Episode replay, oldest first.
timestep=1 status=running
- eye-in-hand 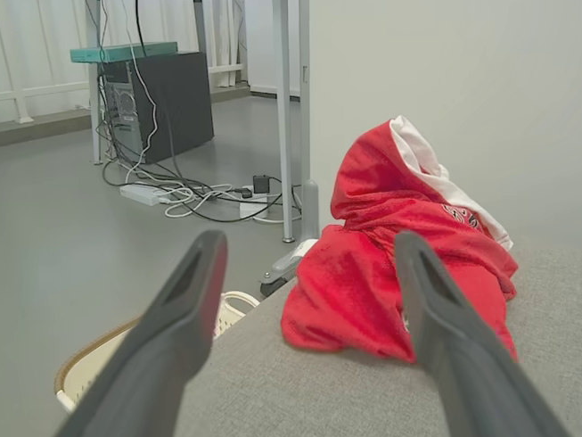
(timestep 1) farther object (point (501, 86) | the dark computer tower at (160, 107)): The dark computer tower at (160, 107).
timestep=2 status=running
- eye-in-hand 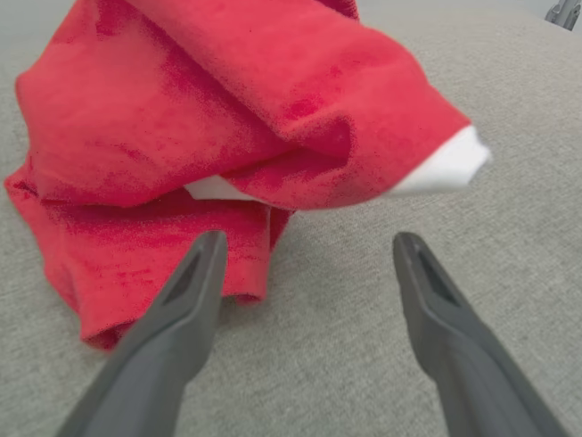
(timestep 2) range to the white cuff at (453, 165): 0.1 m.
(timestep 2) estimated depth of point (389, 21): 0.4 m.
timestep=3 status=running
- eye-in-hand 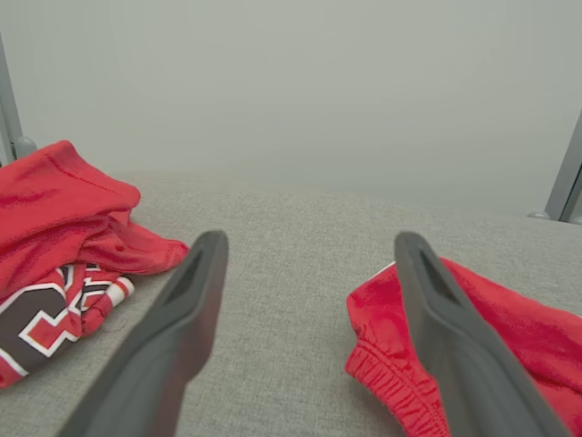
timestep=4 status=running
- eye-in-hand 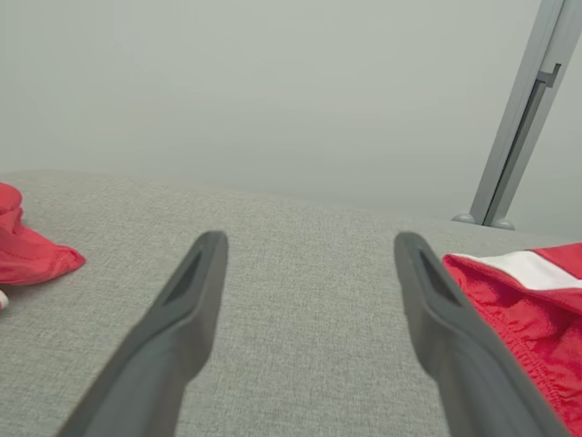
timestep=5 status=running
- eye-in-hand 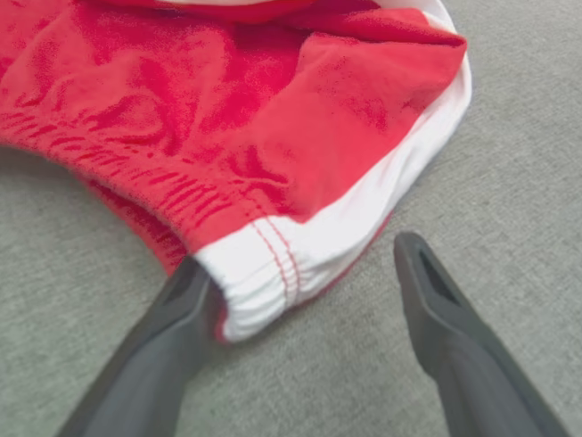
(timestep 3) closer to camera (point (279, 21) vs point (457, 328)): Point (457, 328).
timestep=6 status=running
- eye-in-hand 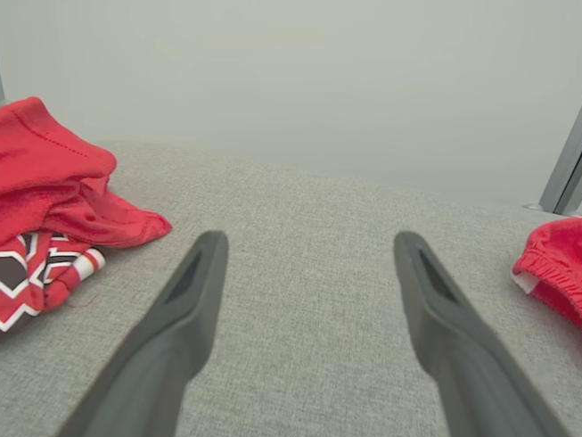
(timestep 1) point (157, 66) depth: 1.9 m.
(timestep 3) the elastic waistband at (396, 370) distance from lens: 0.2 m.
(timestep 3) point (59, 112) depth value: 0.8 m.
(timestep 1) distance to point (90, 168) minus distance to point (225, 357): 1.7 m.
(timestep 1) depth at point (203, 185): 1.7 m.
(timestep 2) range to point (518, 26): 0.4 m.
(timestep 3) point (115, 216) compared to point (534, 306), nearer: Point (534, 306).
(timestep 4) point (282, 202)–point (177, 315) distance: 0.3 m.
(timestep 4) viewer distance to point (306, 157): 0.7 m.
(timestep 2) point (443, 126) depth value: 0.1 m.
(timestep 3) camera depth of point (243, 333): 0.3 m.
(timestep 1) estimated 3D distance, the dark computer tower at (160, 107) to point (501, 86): 1.5 m.
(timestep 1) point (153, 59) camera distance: 1.9 m.
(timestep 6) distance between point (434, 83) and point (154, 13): 0.4 m.
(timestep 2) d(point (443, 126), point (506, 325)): 0.1 m.
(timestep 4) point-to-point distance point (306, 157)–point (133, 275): 0.5 m.
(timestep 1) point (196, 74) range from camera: 2.1 m.
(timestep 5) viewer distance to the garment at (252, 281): 0.1 m.
